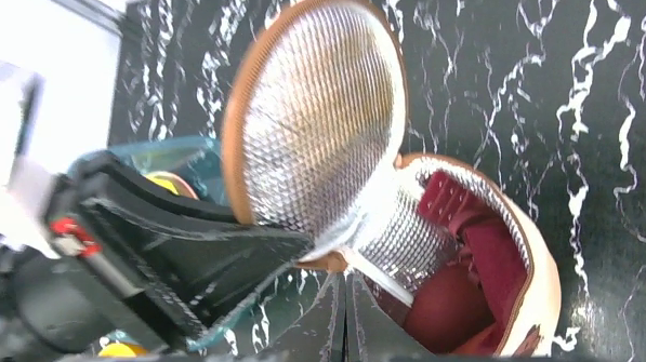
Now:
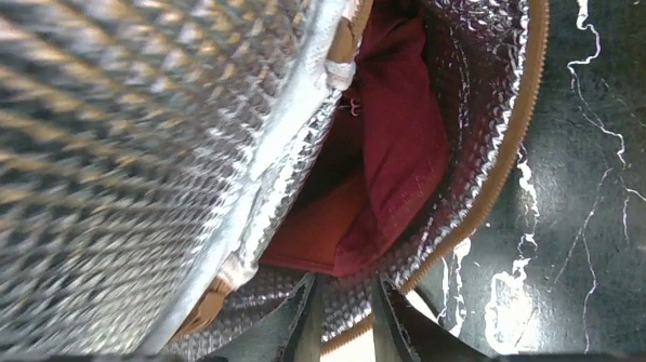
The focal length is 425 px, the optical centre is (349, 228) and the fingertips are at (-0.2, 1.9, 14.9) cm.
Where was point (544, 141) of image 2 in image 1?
[595, 239]
